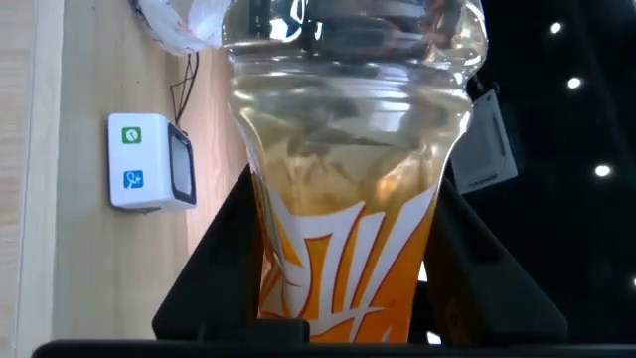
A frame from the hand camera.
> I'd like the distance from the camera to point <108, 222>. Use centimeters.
I'd estimate 32.5 cm.
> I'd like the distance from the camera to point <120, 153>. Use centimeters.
I'd estimate 31.8 cm.
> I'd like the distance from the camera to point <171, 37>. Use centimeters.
I'd estimate 51.9 cm.
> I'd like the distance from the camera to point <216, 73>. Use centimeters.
I'd estimate 83.3 cm.
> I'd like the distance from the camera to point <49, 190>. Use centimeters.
I'd estimate 23.7 cm.
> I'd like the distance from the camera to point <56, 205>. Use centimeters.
I'd estimate 24.2 cm.
